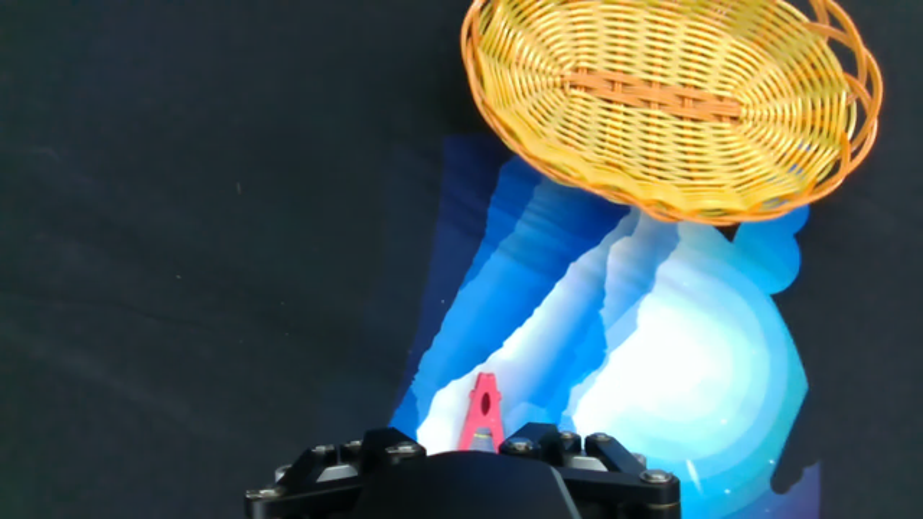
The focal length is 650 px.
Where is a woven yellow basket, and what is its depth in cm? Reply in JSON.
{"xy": [681, 105], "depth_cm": 36.6}
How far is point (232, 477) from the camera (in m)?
0.34
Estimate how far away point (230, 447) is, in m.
0.34
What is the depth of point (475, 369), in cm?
35.4
